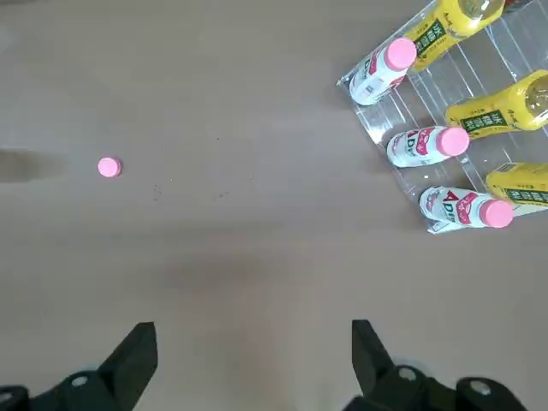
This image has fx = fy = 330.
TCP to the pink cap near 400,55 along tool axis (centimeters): 32
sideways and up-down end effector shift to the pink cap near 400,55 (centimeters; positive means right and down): (+18, -22)
